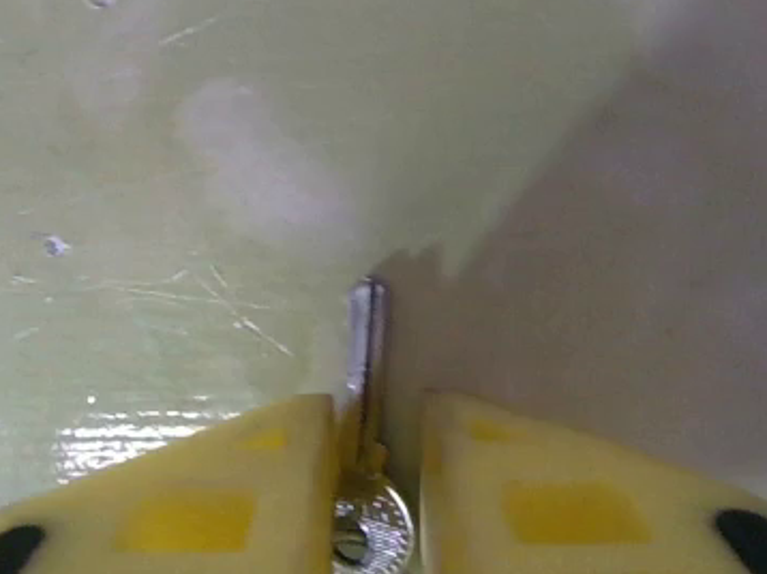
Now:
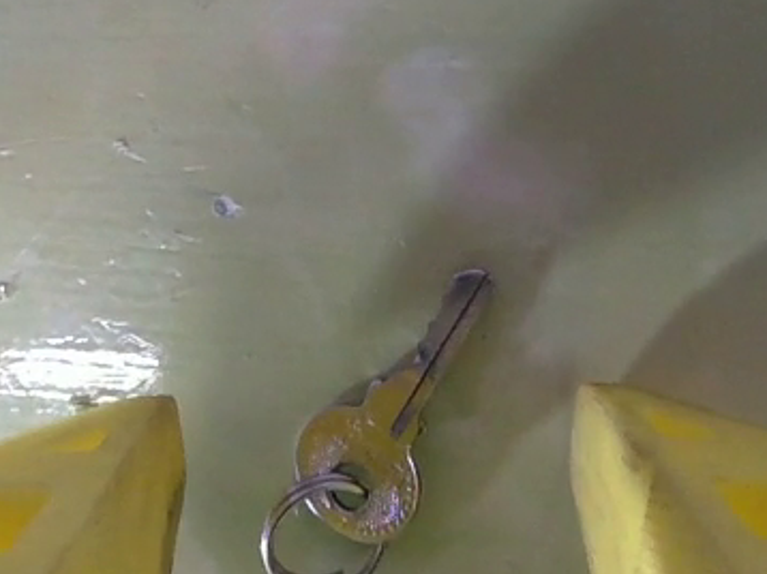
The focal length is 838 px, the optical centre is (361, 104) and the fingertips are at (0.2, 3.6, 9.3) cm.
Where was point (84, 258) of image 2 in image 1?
out of view
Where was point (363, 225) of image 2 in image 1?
[176, 254]
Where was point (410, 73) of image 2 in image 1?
[204, 104]
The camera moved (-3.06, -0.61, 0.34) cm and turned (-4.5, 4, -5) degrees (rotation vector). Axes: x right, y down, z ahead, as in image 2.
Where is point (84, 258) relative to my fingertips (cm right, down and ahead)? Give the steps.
Same point in image 1: out of view, so can't triangulate
Depth ~ 10.3 cm
Right of the camera = (x - centre x) * depth / focal length = (84 - 361) * 10.3 / 838 = -3.4 cm
Down from the camera = (y - centre y) * depth / focal length = (258 - 104) * 10.3 / 838 = 1.9 cm
From the fingertips = (right, down, depth) - fingertips = (-3.4, 1.9, 10.3) - (0.2, 3.6, 9.3) = (-3.6, -1.7, 1.0) cm
Would closing now pinch that exact spot? no
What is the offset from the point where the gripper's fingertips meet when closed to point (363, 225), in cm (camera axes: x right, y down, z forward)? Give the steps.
Same point in image 1: (176, 254)
Lens distortion: small
With the camera's turn undone = (176, 254) rotated by (4.5, -4, 5) degrees = (106, 170)
Shift in x = 106 - 363 = -257 px
Pixels from centre = 106 - 361 = -255 px
Depth = (focal length * move right - pixels from centre * move ahead) / shift = (838 * (-3.06) - (-255) * 0.34) / (-257) = (-2564.28 - (-86.7)) / (-257) = -2477.58 / (-257) = 9.6 cm
Right of the camera = (x - centre x) * depth / focal length = (363 - 361) * 9.6 / 838 = 0.0 cm
Down from the camera = (y - centre y) * depth / focal length = (225 - 104) * 9.6 / 838 = 1.4 cm
From the fingertips = (right, down, depth) - fingertips = (0.0, 1.4, 9.6) - (0.2, 3.6, 9.3) = (-0.2, -2.2, 0.3) cm
Would closing now pinch that exact spot? no
